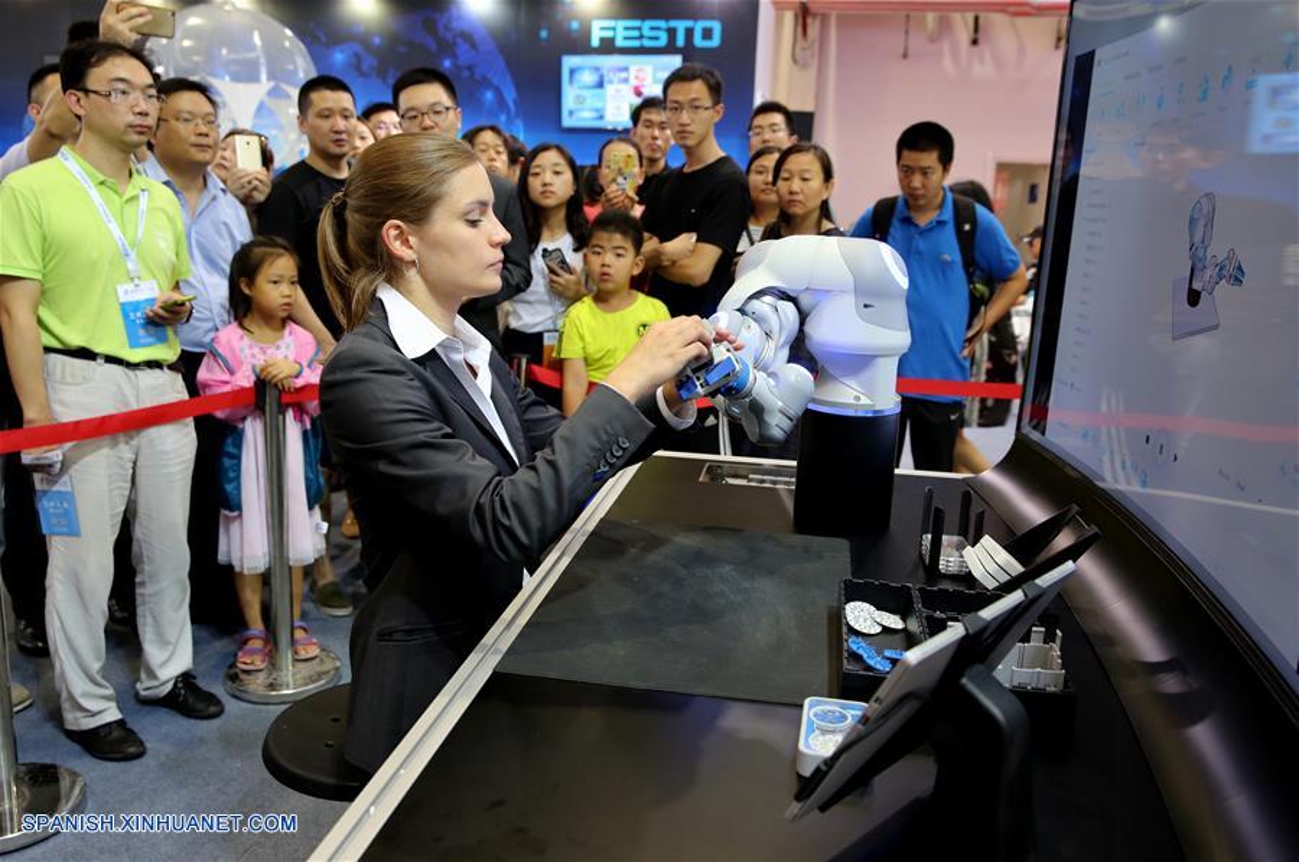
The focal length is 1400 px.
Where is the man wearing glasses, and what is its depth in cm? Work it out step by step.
Pixel: (208, 290)
Opposite edges: (195, 83), (212, 620)
Span in the image = sqrt((212 - 195)**2 + (620 - 83)**2) = 537 px
Physical span ~ 138.6 cm
Distance from the camera = focal length * physical span / span in the image = 1400 * 138.6 / 537 = 361.3 cm
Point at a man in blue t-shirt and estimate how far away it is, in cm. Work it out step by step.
Pixel: (941, 288)
Opposite edges: (936, 123), (944, 469)
Span in the image = sqrt((944 - 936)**2 + (469 - 123)**2) = 346 px
Physical span ~ 96.4 cm
Distance from the camera = focal length * physical span / span in the image = 1400 * 96.4 / 346 = 390.1 cm
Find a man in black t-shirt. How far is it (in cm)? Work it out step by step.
Pixel: (300, 231)
Opposite edges: (313, 80), (326, 612)
Span in the image = sqrt((326 - 313)**2 + (612 - 80)**2) = 532 px
Physical span ~ 145.4 cm
Distance from the camera = focal length * physical span / span in the image = 1400 * 145.4 / 532 = 382.6 cm
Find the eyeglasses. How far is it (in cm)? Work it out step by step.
Pixel: (124, 94)
Opposite edges: (72, 88), (160, 98)
Span in the image = sqrt((160 - 72)**2 + (98 - 88)**2) = 89 px
Physical span ~ 19.1 cm
Distance from the camera = focal length * physical span / span in the image = 1400 * 19.1 / 89 = 300.4 cm
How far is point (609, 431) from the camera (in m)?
2.11
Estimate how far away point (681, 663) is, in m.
1.99
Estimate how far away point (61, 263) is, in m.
2.99
